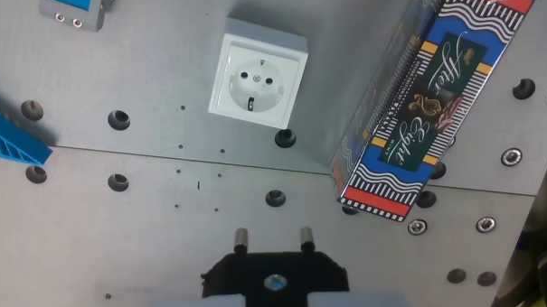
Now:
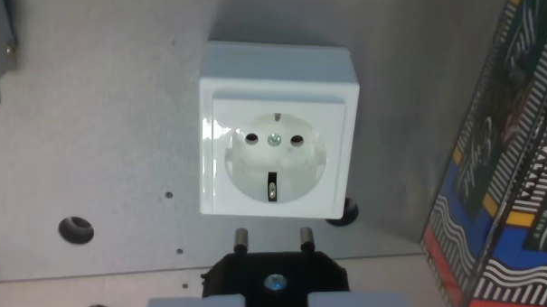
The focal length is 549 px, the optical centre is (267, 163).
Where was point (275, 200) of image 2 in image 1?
[251, 110]
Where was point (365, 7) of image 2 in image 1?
[319, 16]
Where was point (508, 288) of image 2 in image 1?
[368, 183]
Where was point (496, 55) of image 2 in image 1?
[385, 57]
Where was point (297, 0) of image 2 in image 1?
[283, 4]
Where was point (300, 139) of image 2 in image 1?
[271, 81]
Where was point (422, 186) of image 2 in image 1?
[335, 130]
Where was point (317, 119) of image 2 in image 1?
[283, 67]
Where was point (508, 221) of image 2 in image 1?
[372, 142]
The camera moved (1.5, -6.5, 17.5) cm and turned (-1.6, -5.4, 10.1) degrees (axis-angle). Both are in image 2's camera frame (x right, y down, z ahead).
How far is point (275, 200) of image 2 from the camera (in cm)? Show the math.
In image 1: (251, 110)
Lens distortion: small
With the camera's turn undone = (251, 110) rotated by (1.6, 5.4, -10.1) degrees = (292, 94)
Shift in y = 94 - 200 = -106 px
Pixels from centre = 94 - 163 = -69 px
Depth = (focal length × move down - pixels from centre × move ahead) / shift = (549 × (-6.5) - (-69) × 17.5) / (-106) = (-3568.5 - (-1207.5)) / (-106) = -2361 / (-106) = 22.3 cm
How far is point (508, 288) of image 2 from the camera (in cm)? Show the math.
In image 1: (368, 183)
Lens distortion: small
With the camera's turn undone = (368, 183) rotated by (1.6, 5.4, -10.1) degrees = (423, 145)
Shift in y = 145 - 288 = -143 px
Pixels from centre = 145 - 163 = -18 px
Depth = (focal length × move down - pixels from centre × move ahead) / shift = (549 × (-6.5) - (-18) × 17.5) / (-143) = (-3568.5 - (-315)) / (-143) = -3253.5 / (-143) = 22.8 cm
